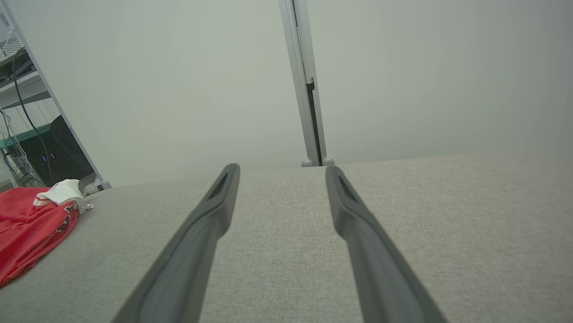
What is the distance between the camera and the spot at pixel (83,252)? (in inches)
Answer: ~12.8 inches.
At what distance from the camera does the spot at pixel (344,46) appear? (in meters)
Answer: ~0.570 meters.
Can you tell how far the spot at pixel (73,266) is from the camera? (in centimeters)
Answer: ~30.1 centimeters.
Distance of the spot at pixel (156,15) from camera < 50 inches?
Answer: Yes.
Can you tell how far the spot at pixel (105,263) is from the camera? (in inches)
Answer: ~11.5 inches.
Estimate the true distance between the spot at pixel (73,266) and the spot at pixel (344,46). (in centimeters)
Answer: ~69.9 centimeters.
